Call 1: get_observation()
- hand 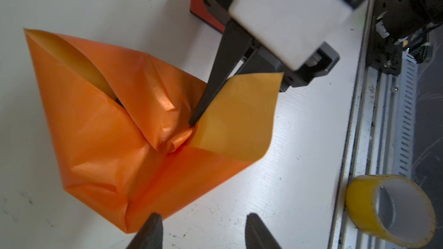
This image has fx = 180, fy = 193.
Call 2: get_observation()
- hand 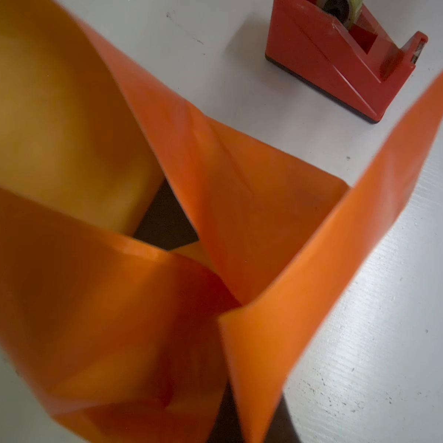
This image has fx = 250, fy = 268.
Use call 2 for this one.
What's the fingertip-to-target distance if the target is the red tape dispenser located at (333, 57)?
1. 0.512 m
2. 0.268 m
2. 0.268 m
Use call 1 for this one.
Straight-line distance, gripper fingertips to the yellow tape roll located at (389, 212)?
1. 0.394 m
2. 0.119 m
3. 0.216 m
1. 0.394 m
